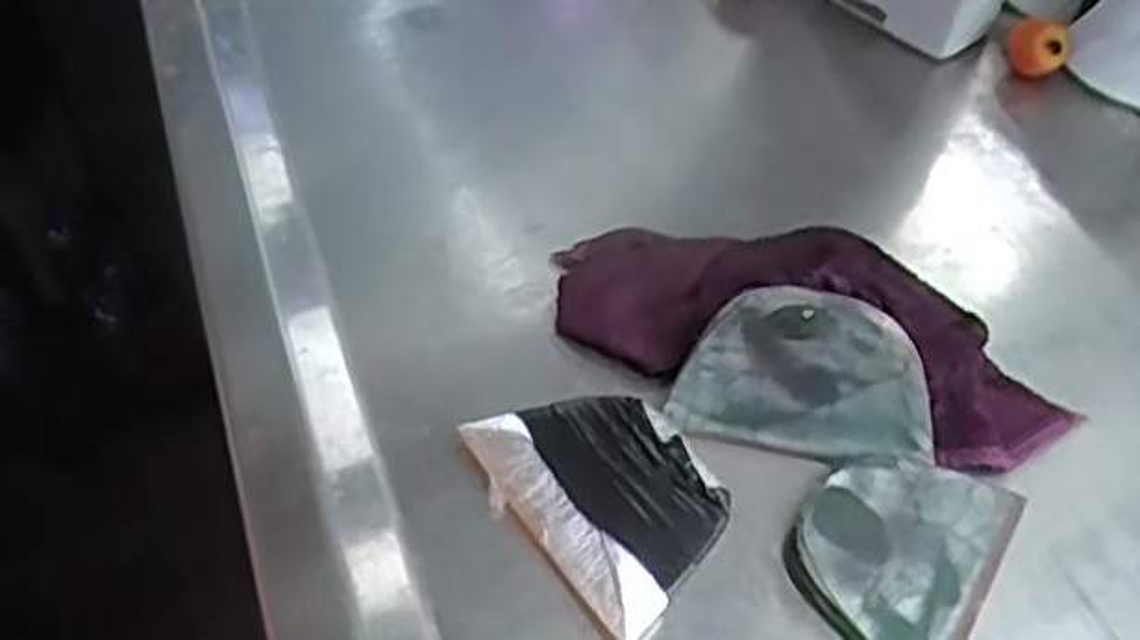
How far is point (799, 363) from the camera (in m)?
0.373
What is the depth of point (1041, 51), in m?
0.529
